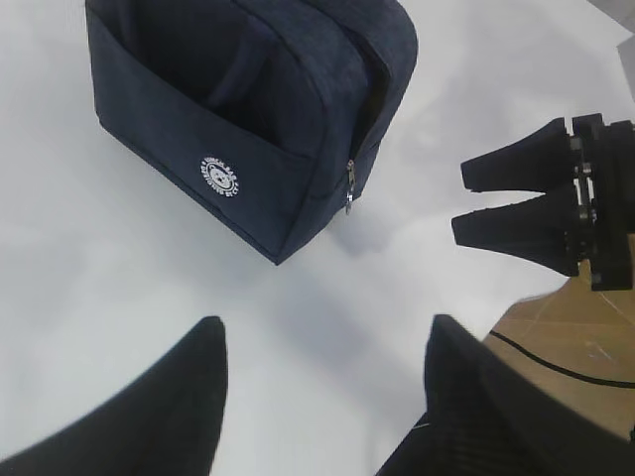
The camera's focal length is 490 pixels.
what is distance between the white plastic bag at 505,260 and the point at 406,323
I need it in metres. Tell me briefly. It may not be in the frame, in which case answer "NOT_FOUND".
NOT_FOUND

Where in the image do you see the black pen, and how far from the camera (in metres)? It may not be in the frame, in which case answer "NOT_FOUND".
NOT_FOUND

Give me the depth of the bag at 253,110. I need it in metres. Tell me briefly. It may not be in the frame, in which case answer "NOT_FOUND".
I'd estimate 0.304 m.

